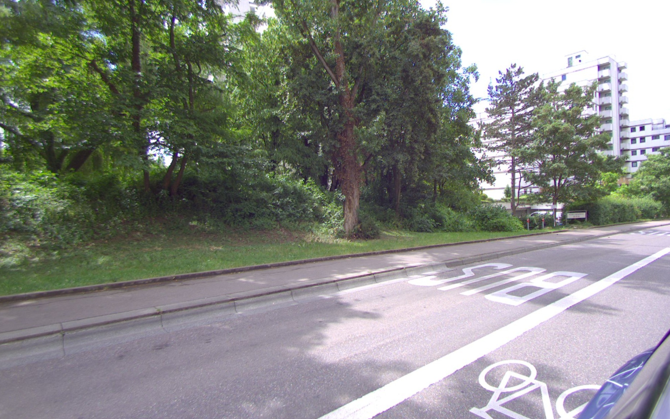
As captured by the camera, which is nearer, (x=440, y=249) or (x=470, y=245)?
(x=440, y=249)

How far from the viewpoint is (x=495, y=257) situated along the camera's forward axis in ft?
33.8

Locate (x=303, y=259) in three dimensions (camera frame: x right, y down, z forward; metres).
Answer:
(-0.75, 1.12, 8.36)

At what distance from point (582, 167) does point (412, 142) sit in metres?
15.5

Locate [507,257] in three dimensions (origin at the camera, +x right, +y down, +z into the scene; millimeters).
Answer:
(4965, 1322, 10327)

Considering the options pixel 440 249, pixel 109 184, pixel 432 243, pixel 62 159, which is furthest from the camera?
pixel 62 159

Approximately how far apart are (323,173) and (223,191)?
13462 mm

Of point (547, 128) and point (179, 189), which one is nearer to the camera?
point (179, 189)

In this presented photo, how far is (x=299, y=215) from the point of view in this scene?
47.3 ft

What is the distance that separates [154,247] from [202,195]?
4.85 metres

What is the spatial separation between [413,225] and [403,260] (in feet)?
35.8

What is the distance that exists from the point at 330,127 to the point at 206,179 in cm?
615

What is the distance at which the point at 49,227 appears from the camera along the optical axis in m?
9.95

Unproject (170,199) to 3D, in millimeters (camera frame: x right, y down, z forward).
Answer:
(-6312, -352, 13598)

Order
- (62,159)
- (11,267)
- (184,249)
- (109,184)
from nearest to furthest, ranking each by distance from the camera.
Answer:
(11,267) < (184,249) < (109,184) < (62,159)

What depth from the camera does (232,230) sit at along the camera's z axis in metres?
12.5

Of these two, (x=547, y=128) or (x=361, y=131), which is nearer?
(x=361, y=131)

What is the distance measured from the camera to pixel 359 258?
29.4 ft

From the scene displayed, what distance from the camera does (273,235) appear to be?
41.9ft

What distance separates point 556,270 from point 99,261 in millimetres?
10668

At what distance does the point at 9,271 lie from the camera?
294 inches

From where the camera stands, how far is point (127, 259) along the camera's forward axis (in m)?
8.52

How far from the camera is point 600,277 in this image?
7.51 m
